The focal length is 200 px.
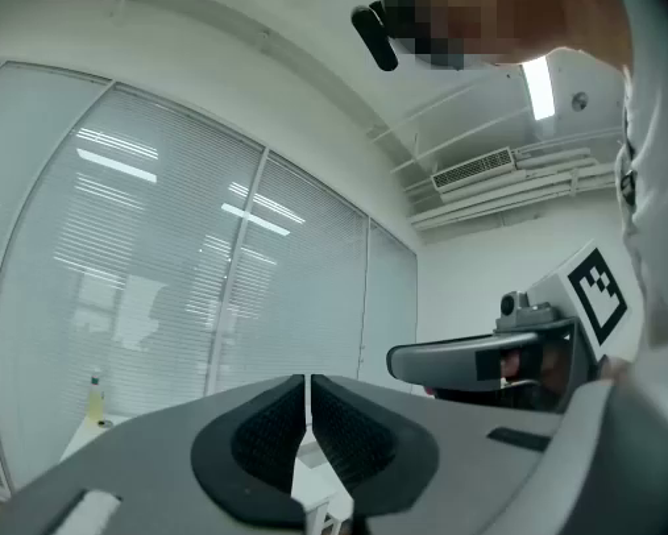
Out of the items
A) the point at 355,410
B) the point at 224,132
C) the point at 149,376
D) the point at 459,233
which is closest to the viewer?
the point at 355,410

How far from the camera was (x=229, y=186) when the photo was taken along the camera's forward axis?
998 mm

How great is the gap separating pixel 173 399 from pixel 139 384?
0.567 feet

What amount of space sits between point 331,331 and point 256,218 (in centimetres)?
89.5

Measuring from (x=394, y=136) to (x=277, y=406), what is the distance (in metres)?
2.829

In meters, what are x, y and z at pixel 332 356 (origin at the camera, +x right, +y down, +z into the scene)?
(0.002, 0.621, 1.315)

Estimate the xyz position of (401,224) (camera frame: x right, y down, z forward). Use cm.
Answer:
(82.5, -52.4, 241.2)

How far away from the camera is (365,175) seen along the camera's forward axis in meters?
2.039

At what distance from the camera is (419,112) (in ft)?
5.810

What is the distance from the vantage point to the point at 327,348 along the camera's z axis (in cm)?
129.4

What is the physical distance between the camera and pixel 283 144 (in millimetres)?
1329

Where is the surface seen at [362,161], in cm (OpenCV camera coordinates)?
(33.7, -115.6, 206.6)

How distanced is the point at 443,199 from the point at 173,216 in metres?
2.613

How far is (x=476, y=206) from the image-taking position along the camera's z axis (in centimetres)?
204.3

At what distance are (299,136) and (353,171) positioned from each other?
2.118ft

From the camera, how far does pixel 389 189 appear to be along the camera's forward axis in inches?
93.44

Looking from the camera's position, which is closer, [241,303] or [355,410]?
[355,410]

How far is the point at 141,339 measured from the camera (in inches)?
22.76

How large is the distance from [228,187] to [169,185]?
0.323m

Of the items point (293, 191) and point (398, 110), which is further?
point (398, 110)

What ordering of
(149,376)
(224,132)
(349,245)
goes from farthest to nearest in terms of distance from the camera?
(349,245), (224,132), (149,376)

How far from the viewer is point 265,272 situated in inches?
42.33

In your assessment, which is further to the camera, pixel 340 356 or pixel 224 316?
pixel 340 356
